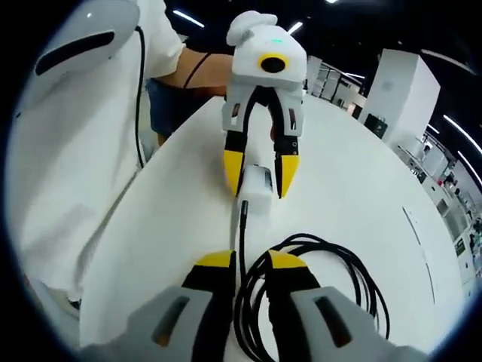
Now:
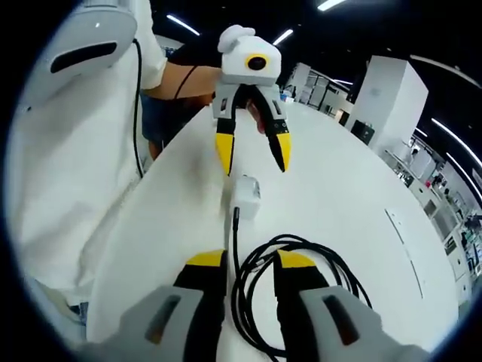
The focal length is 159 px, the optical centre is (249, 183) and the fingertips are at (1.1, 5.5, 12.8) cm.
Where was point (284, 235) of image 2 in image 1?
[299, 235]
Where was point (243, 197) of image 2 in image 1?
[252, 189]
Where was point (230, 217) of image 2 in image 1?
[238, 212]
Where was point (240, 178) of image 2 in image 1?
[250, 167]
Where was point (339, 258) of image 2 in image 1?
[358, 260]
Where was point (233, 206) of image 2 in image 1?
[241, 199]
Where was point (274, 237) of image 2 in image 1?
[288, 237]
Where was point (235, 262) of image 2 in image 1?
[241, 263]
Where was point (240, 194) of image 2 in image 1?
[249, 185]
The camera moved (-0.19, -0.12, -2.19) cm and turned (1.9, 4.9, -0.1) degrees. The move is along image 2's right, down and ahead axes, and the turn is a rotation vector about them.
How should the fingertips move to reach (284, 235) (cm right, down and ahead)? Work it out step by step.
In image 1: (299, 235)
Lens distortion: small
With the camera's turn undone = (299, 235) rotated by (-1.9, -4.9, 0.1) degrees = (285, 240)
Parallax in y = 240 − 235 = 5 px, too small to triangulate
Depth ≈ 19.0 cm
Right of the camera ≈ 4.3 cm
Down from the camera ≈ 6.6 cm
From the fingertips = (right, down, depth) − fingertips = (4.3, 6.6, 19.0) − (1.1, 5.5, 12.8) = (3.2, 1.1, 6.2) cm
Between the fingers? no
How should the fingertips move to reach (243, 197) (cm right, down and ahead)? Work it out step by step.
In image 1: (252, 189)
Lens distortion: small
With the camera's turn undone = (252, 189) rotated by (-1.9, -4.9, 0.1) degrees = (238, 194)
Parallax in x = 238 − 243 = -5 px, too small to triangulate
Depth ≈ 19.1 cm
Right of the camera = (x − centre x) × depth / focal length = (243 − 249) × 19.1 / 159 = -0.7 cm
Down from the camera = (y − centre y) × depth / focal length = (197 − 183) × 19.1 / 159 = 1.7 cm
From the fingertips = (right, down, depth) − fingertips = (-0.7, 1.7, 19.1) − (1.1, 5.5, 12.8) = (-1.8, -3.8, 6.3) cm
Between the fingers? no
